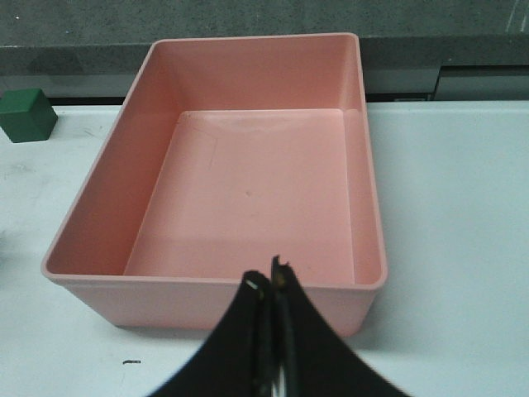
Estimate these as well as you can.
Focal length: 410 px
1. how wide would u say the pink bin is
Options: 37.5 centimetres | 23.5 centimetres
23.5 centimetres
